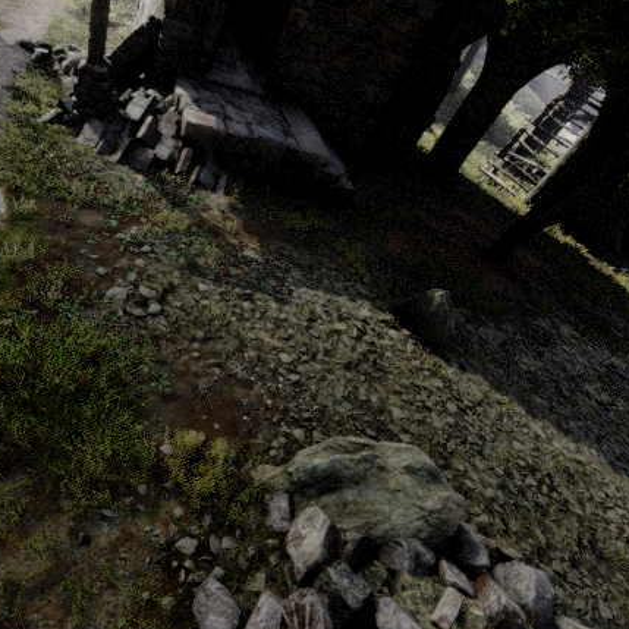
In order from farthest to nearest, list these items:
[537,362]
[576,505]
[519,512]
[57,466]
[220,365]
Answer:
[537,362], [576,505], [519,512], [220,365], [57,466]

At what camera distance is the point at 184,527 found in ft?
14.3

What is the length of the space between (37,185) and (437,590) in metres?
8.08

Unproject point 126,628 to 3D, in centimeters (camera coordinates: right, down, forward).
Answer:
(-153, 255, 353)

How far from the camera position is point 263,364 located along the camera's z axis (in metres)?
6.54

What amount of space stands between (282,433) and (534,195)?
16.8 metres

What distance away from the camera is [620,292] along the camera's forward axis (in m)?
16.4

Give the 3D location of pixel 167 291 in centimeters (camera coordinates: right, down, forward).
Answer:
(-224, -34, 688)

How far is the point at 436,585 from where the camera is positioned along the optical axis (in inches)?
185

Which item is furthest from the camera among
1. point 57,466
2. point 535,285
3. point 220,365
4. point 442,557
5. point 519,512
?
point 535,285

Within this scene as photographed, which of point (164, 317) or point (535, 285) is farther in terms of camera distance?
point (535, 285)

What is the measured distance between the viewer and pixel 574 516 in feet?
23.8

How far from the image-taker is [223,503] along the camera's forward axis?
468cm

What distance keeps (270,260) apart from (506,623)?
629 cm

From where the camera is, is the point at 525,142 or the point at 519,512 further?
the point at 525,142

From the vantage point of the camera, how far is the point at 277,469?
512cm

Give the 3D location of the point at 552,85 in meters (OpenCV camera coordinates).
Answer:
(26.58, -25.91, 58.76)

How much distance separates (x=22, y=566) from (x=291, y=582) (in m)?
2.32

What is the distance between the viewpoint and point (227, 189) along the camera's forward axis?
10130 mm

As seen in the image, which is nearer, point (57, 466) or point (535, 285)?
point (57, 466)

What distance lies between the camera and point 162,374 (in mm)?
5591

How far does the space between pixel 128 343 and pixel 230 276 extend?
2477 mm

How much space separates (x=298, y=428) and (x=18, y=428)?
10.5 feet
